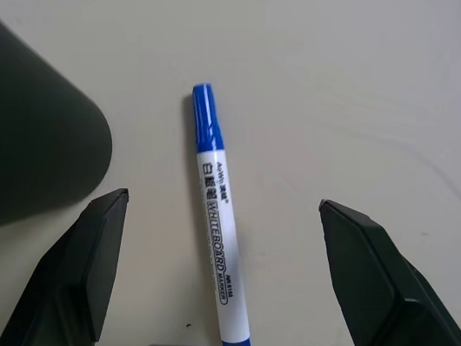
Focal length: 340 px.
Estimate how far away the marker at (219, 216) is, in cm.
15.1
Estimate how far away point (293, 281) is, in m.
0.161
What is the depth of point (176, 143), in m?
0.163
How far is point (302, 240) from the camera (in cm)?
16.0
